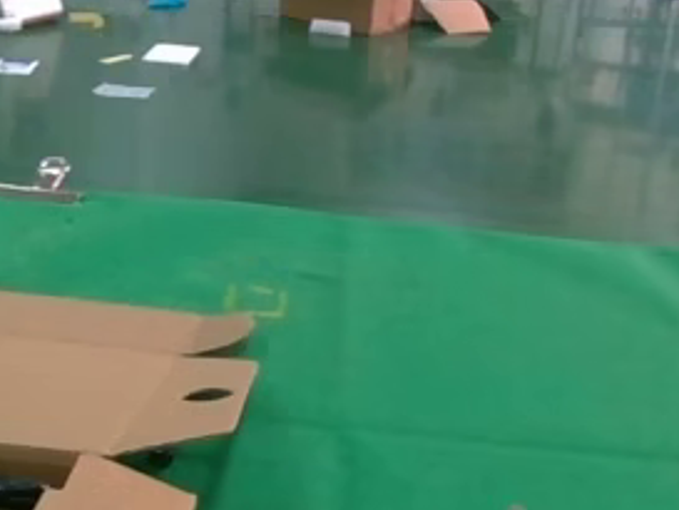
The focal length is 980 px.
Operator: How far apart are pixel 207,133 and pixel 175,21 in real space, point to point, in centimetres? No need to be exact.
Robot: 122
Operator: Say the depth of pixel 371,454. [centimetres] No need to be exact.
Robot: 50
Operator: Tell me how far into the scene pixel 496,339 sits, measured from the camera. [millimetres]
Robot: 616
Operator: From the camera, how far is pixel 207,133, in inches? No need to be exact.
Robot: 121
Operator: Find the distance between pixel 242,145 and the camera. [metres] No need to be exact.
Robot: 3.02
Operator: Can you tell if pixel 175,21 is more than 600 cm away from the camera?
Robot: No
